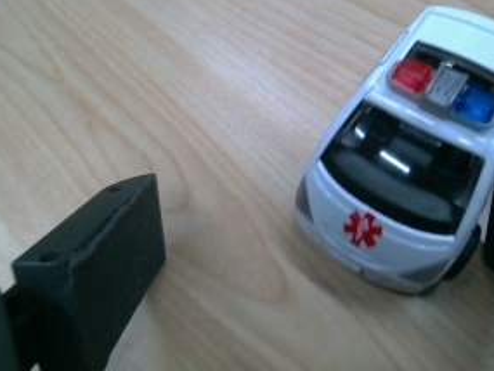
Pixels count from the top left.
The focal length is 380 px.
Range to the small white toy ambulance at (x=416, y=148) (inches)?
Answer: around 3.1 in
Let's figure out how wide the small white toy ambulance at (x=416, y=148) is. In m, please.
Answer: around 0.034 m
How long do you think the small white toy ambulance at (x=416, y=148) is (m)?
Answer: around 0.067 m
